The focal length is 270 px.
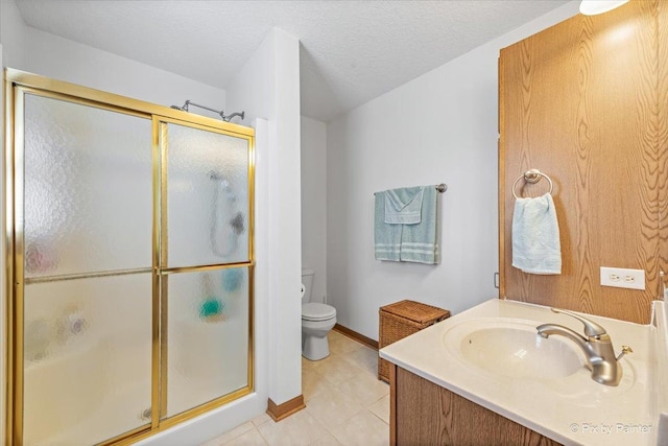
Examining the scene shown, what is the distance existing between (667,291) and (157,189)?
2.10 metres

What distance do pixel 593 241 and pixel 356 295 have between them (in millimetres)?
2002

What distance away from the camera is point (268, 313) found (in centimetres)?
171

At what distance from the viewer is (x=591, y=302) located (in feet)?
3.92

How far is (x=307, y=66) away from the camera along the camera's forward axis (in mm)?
2113

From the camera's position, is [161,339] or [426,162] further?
[426,162]

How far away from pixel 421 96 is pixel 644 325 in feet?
6.31

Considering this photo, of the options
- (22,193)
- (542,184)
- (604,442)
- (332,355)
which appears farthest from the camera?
(332,355)

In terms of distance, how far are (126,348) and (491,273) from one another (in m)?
2.15

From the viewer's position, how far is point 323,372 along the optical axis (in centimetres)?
221

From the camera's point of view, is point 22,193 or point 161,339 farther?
point 161,339

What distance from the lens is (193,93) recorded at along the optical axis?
230 centimetres

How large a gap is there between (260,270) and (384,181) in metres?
1.43

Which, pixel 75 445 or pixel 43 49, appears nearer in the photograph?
pixel 75 445

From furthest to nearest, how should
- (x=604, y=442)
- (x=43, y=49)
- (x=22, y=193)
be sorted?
(x=43, y=49), (x=22, y=193), (x=604, y=442)

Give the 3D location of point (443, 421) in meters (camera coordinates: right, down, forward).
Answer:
(0.30, 0.54, 0.74)

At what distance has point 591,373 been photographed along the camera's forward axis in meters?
0.74

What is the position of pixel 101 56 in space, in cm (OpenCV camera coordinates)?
(-162, -116, 191)

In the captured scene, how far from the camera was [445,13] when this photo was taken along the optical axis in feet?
5.18

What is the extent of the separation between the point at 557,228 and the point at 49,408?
238 cm

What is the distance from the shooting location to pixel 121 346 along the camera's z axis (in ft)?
4.38

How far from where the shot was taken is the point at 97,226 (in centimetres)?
127

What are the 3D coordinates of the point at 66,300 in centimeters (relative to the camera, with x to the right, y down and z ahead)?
(-118, 34, 120)
